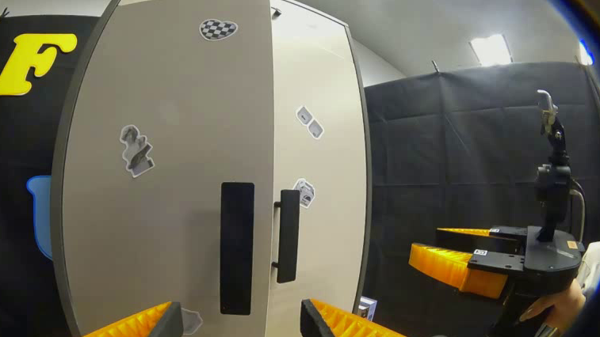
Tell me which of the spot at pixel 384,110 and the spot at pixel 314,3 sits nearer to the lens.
The spot at pixel 384,110
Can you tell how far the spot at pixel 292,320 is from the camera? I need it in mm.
Approx. 387 mm
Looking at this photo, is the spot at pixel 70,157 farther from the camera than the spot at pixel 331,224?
No
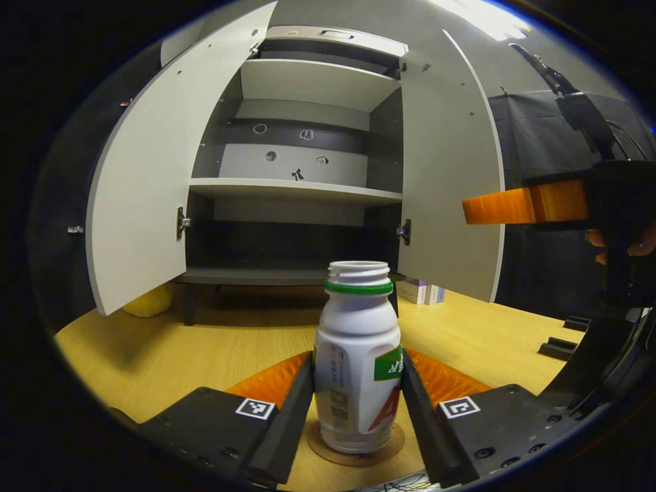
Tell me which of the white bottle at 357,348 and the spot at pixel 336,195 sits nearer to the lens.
The white bottle at 357,348
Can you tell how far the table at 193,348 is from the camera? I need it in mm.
Approx. 305 mm
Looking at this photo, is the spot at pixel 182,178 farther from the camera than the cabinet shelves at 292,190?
No
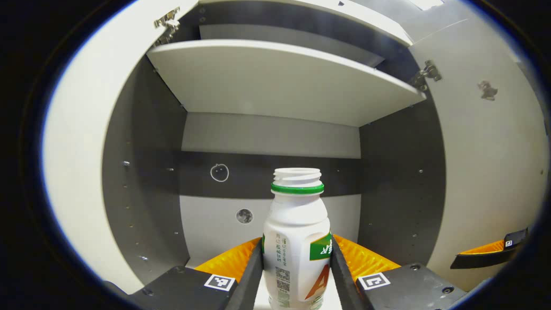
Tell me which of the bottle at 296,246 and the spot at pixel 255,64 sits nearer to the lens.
The bottle at 296,246
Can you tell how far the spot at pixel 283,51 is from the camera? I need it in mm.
Approx. 189 mm
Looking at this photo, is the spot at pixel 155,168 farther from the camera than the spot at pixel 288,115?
No
